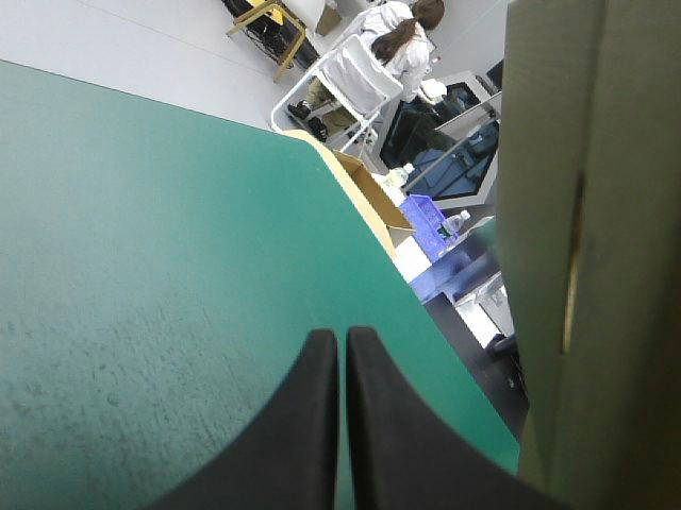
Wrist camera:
What's the camera's distance to the point at (331, 228) (millimetres)?
Answer: I'd say 795 millimeters.
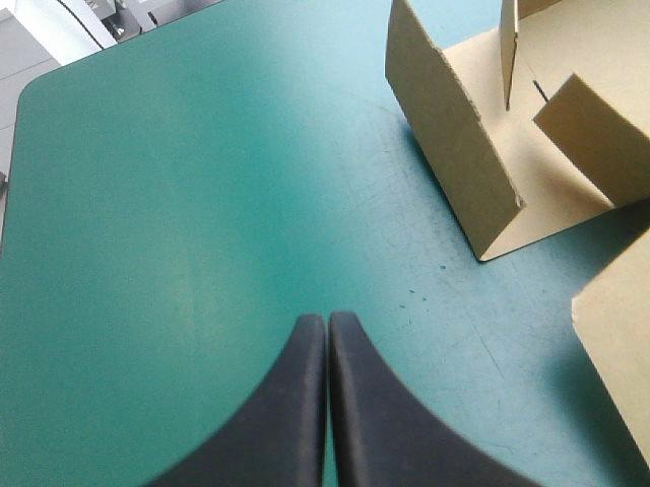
What's the camera's distance to the point at (363, 269) (millimetres)?
Answer: I'd say 385 millimeters.
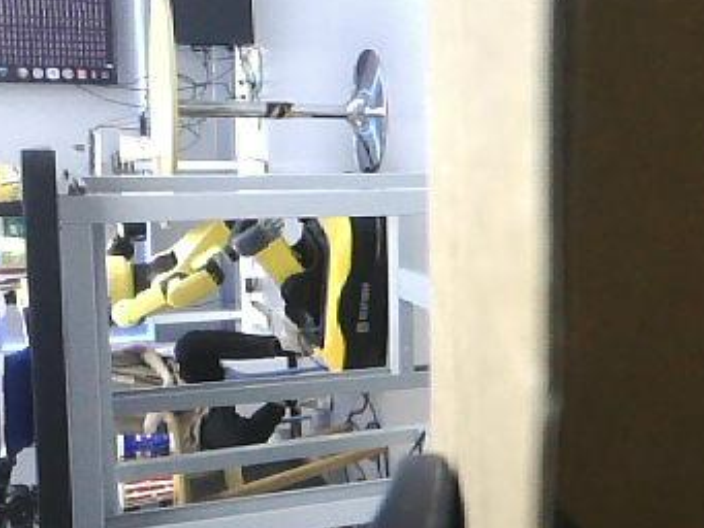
What's the camera's distance to the point at (620, 320) (millimetres)?
Answer: I'd say 82 millimeters.
